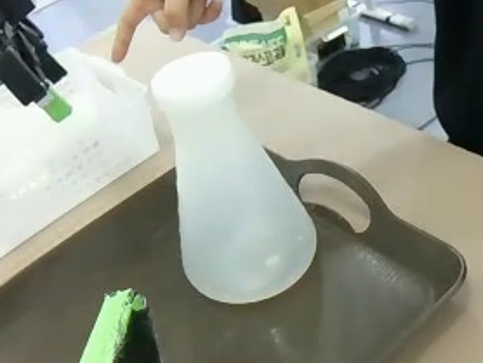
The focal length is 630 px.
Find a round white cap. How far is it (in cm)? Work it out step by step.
Position in the image: (195, 82)
Edge pixels: (151, 92), (232, 71)
Size in pixels = √((232 − 151)² + (92 − 71)²) = 84 px
True size ≈ 5.0 cm
Distance from the camera = focal length × true size ÷ size in pixels = 630 × 5.0 ÷ 84 = 37.5 cm
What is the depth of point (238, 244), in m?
0.416
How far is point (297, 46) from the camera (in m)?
2.152
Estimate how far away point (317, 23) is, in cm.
235.3
